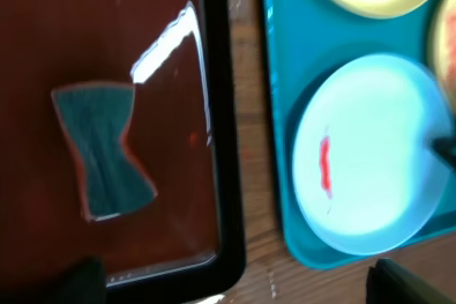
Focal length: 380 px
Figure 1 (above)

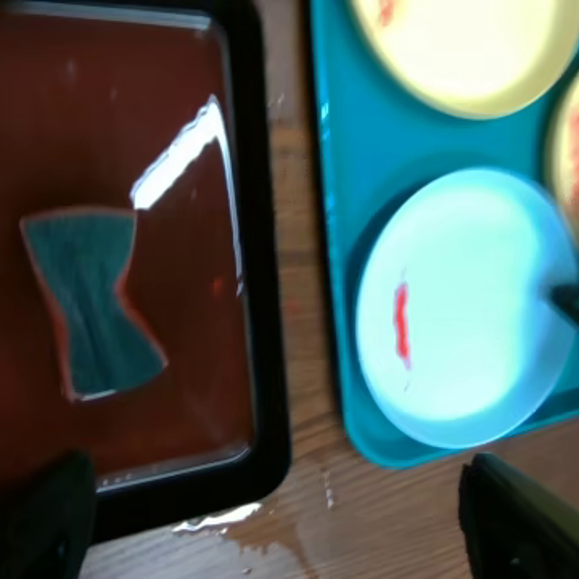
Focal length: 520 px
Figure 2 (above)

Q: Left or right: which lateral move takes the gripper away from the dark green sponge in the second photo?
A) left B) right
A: B
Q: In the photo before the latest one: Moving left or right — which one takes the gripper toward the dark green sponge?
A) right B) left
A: B
